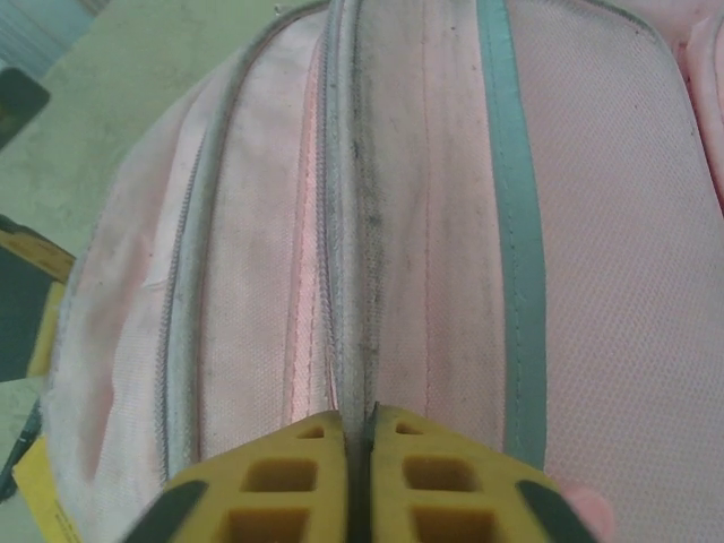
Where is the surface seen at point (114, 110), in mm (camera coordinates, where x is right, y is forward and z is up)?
(-259, 455, 166)

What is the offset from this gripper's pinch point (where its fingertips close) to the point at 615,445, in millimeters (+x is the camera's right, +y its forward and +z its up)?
(69, 28, -13)

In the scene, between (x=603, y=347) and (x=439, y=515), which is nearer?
(x=439, y=515)

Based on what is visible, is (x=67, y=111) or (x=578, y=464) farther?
(x=67, y=111)

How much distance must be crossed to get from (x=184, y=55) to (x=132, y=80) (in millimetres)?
65

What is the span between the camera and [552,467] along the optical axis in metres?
0.118

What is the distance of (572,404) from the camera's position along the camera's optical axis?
4.82 inches

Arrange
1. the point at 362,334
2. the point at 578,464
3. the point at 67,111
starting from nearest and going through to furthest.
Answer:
the point at 362,334, the point at 578,464, the point at 67,111

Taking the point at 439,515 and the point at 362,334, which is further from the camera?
the point at 362,334

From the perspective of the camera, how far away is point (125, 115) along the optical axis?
1.466 ft

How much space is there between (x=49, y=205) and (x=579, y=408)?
0.505 meters

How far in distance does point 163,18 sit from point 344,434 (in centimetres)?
54.9

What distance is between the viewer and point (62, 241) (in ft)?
1.366

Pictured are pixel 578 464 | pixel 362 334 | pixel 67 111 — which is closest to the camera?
pixel 362 334

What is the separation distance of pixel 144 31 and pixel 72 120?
0.412 feet

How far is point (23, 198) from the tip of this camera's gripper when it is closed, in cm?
52.3

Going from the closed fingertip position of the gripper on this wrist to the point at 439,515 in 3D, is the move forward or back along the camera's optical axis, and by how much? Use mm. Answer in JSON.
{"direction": "back", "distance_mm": 35}

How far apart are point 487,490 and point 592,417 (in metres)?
0.077

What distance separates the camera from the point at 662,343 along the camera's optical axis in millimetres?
131

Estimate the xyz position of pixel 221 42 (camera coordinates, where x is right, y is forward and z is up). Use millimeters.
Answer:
(-142, 436, 227)

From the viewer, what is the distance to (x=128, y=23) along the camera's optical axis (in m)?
0.499

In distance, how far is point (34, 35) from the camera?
0.495 metres

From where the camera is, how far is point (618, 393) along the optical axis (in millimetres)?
125

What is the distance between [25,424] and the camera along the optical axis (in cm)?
35.3

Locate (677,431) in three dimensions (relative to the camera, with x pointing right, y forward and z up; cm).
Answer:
(8.9, 12.5, -4.6)

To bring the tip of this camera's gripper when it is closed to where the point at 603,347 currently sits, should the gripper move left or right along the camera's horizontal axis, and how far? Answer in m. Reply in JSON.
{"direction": "right", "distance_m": 0.069}
